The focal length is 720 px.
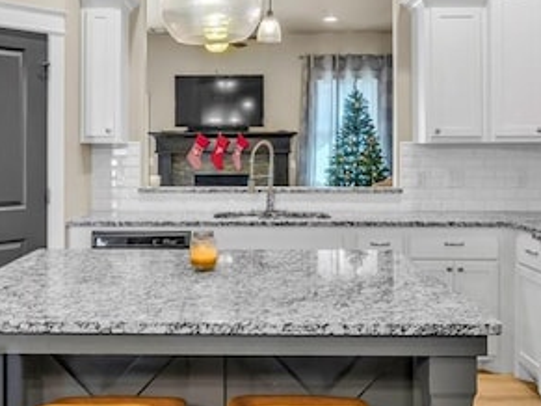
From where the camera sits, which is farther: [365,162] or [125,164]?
[365,162]

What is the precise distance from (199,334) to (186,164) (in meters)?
4.81

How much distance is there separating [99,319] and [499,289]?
3080 mm

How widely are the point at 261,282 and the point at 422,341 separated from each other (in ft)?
2.01

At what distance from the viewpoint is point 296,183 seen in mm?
7737

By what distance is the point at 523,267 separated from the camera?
4053 mm

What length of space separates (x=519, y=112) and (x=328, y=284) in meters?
2.58

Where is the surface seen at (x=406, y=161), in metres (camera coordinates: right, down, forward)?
(0.92, -0.29, 4.94)

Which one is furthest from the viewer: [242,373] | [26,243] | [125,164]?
[125,164]

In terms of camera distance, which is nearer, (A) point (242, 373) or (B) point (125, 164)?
(A) point (242, 373)

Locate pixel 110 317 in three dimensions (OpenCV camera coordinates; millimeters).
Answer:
(-399, 282, 1805)

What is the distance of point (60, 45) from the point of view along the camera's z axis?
4082mm

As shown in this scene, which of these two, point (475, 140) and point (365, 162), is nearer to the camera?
point (475, 140)

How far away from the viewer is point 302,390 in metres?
2.19

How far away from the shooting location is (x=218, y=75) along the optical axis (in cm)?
750

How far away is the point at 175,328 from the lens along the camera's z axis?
1779 mm

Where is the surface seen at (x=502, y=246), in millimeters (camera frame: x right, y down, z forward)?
(1350, 248, 4291)

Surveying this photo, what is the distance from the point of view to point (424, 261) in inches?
171

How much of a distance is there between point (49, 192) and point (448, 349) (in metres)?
2.89

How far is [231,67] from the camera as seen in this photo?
7696mm

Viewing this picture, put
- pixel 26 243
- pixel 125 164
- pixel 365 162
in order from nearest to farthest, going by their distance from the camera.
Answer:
pixel 26 243 → pixel 125 164 → pixel 365 162

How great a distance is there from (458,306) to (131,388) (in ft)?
3.24

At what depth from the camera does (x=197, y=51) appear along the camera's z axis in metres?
7.33
